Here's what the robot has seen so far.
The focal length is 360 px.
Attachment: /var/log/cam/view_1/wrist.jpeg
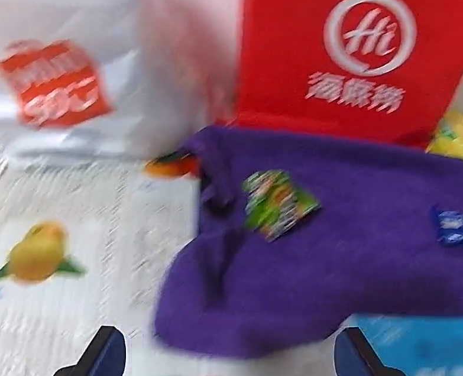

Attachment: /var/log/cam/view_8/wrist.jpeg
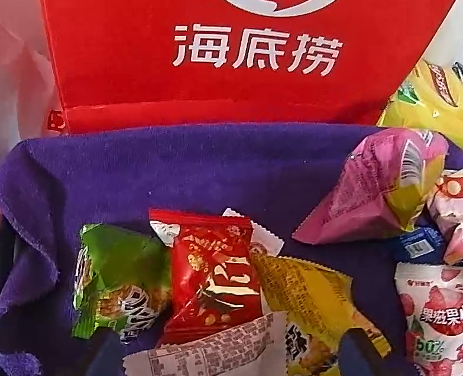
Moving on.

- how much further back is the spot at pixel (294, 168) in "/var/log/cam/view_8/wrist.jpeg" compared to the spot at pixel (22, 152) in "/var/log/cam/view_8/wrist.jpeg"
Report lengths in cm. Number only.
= 6.7
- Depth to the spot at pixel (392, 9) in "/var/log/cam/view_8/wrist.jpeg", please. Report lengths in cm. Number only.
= 17.7
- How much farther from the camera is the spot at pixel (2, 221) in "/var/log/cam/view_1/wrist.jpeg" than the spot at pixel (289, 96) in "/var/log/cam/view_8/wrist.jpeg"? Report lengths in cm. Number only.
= 7.4
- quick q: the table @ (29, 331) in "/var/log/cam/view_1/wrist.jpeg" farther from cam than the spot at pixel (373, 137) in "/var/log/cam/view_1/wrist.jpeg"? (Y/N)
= N
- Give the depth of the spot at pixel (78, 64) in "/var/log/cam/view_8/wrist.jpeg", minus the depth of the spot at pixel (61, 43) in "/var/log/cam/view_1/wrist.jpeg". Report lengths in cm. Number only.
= -6.8
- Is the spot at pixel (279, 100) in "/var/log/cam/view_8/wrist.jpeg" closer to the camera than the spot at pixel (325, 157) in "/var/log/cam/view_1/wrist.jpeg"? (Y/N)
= Y
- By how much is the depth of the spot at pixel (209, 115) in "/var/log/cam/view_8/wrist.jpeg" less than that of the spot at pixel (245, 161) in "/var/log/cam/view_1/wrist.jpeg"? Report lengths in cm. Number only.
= 14.4
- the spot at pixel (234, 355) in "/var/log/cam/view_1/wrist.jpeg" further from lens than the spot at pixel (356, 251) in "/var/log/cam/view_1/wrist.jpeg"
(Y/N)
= N
